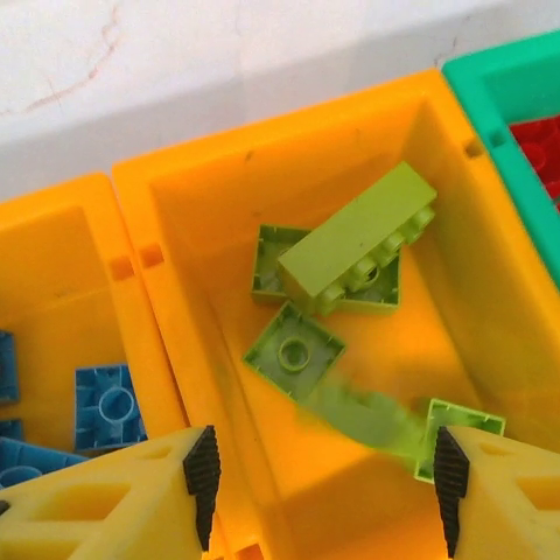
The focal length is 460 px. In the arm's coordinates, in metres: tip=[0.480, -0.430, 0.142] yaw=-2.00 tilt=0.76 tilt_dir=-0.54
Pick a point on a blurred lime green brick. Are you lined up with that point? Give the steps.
Blurred lime green brick: pixel (376, 420)
Spot straight below the gripper: (299, 436)
Offset right in the picture ≈ 0.029 m
Offset up in the picture ≈ 0.006 m
Picture right, in the arm's axes = (cos(yaw), sin(yaw)) = (cos(-2.00), sin(-2.00)) = (-0.416, -0.909)
Picture up, in the arm's axes = (-sin(yaw), cos(yaw)) = (0.909, -0.416)
Move = offset right * picture right + offset up * picture up = 0.029 * (-0.416, -0.909) + 0.006 * (0.909, -0.416) = (-0.007, -0.029) m
Goal = tip + move = (0.480, -0.430) + (-0.007, -0.029) = (0.473, -0.459) m
Distance to move = sqrt((-0.007)^2 + (-0.029)^2) = 0.030 m
Lined up (within 0.02 m)? 0.030 >= 0.02, so no
